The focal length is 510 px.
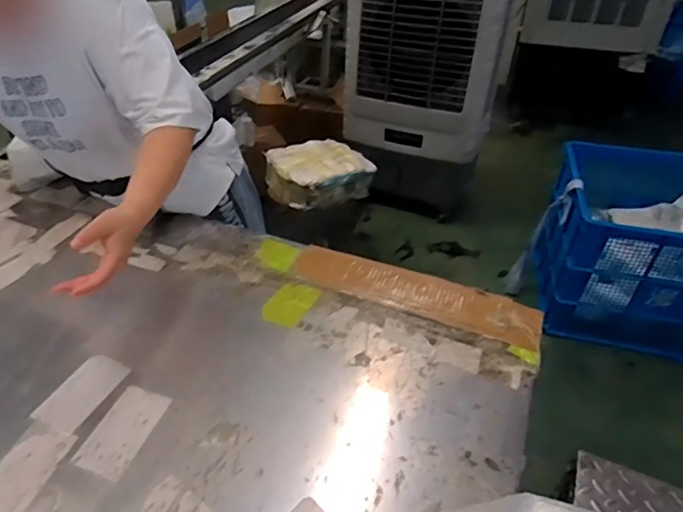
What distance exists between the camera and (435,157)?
6.803 feet

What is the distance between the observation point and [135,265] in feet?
2.98

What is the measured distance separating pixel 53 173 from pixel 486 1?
142.0cm

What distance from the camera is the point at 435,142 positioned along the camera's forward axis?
2.04 meters

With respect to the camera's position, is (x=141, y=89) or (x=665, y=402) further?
(x=665, y=402)

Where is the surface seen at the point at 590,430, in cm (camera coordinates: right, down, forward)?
(65.0, 45.7, 144.0)

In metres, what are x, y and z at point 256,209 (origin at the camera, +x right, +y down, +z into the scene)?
(-0.200, -0.109, 1.185)

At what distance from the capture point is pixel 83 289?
25.14 inches

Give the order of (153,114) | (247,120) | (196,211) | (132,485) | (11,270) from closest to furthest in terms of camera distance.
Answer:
(132,485), (153,114), (11,270), (196,211), (247,120)

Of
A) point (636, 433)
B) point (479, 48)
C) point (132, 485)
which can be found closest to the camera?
point (132, 485)

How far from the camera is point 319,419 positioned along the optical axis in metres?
0.70

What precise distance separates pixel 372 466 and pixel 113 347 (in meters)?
0.43

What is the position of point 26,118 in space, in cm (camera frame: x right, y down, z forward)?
(-56.0, -24.3, 85.6)

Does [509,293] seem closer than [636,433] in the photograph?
No

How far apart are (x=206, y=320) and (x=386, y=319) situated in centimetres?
29.3

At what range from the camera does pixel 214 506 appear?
0.61m

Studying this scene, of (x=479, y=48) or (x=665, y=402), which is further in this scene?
(x=479, y=48)

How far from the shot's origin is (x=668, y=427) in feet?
4.80

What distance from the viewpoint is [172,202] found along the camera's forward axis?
3.320ft

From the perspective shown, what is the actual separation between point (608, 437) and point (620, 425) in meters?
0.07

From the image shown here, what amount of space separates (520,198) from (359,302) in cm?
140.9

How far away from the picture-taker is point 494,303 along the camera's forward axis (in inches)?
34.00

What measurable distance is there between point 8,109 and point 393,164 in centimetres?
154.4
